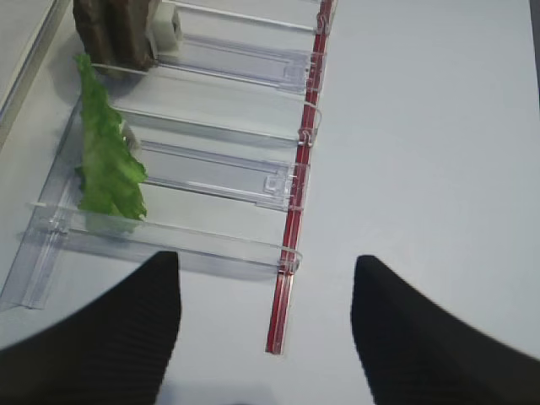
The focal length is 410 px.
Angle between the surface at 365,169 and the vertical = 90 degrees
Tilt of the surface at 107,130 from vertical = 31 degrees
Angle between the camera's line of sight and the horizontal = 70 degrees
